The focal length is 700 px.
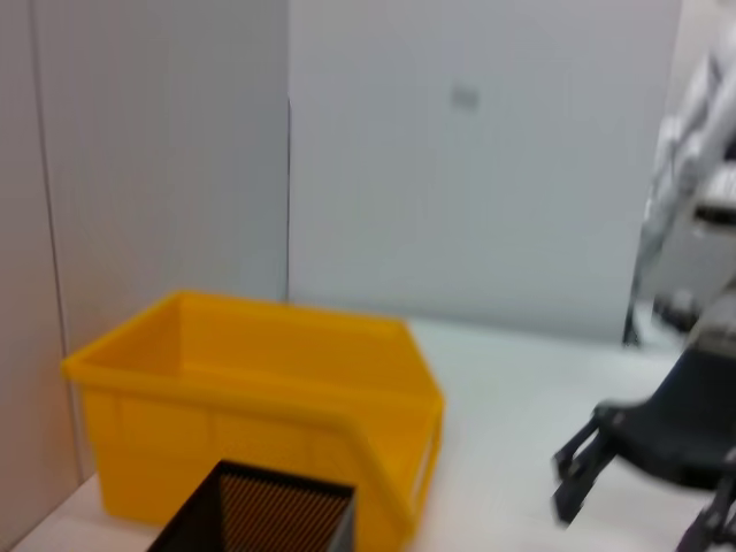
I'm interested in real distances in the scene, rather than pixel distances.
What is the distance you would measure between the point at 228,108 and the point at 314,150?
16.8 cm

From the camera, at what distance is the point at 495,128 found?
759 mm

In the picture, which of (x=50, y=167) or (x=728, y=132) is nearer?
(x=50, y=167)

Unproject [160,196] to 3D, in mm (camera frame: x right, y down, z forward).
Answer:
(-159, -66, 559)

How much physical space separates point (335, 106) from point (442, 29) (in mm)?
141

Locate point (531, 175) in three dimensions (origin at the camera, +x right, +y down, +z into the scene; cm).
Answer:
(18.7, -11.3, 76.5)

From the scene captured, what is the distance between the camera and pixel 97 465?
0.455 meters

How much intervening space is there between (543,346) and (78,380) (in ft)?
1.653

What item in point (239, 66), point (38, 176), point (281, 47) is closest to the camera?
point (38, 176)

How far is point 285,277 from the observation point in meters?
0.857

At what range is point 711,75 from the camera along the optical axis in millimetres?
1840

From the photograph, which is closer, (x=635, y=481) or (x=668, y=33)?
(x=635, y=481)

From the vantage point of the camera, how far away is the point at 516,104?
0.747m

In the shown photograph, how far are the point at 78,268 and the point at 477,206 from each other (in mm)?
456

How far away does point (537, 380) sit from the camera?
0.687m

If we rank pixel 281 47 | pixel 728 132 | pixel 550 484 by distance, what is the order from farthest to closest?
1. pixel 728 132
2. pixel 281 47
3. pixel 550 484

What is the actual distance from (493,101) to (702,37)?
71.37 inches

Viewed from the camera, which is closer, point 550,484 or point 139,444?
point 139,444

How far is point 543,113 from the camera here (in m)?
0.744

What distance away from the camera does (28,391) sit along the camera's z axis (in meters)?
0.439

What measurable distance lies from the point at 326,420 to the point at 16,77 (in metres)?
0.261

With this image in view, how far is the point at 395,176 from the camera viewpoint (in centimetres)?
79.7

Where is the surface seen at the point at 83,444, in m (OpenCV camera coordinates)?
(-0.196, 0.117, 0.500)
